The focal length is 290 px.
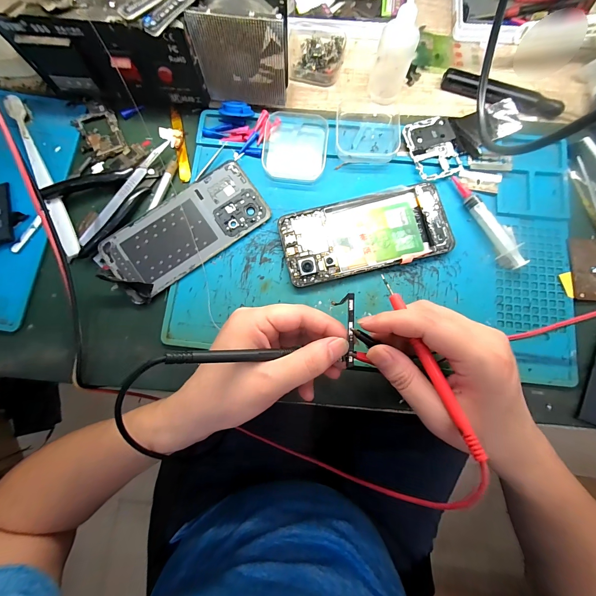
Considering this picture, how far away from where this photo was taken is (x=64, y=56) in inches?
9.91

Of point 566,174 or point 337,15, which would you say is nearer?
point 566,174

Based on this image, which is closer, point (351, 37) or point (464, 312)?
point (464, 312)

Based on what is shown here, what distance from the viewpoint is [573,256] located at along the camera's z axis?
0.276m

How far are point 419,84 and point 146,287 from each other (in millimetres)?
358

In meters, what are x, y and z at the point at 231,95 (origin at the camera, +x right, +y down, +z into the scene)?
(-0.068, -0.208, 0.296)

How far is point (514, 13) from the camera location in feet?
1.045

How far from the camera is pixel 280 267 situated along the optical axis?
28.0 cm

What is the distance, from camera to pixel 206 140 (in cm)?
29.7

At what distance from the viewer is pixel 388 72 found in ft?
0.910

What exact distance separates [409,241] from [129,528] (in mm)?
1211

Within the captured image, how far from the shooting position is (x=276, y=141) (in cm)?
29.5

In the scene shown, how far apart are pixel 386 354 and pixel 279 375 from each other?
7.4 centimetres

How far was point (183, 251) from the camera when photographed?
10.96 inches

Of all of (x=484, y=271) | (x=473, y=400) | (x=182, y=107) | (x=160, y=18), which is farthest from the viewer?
(x=182, y=107)

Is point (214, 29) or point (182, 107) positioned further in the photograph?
point (182, 107)

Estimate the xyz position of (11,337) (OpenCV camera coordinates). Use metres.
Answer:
(-0.270, 0.037, 0.272)

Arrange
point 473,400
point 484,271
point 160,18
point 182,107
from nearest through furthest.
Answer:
point 473,400 → point 160,18 → point 484,271 → point 182,107

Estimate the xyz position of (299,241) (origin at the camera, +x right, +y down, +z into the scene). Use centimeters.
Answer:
(0.2, -5.5, 27.7)

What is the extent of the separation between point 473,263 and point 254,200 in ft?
0.727

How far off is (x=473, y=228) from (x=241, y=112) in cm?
25.6

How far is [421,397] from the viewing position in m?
0.190
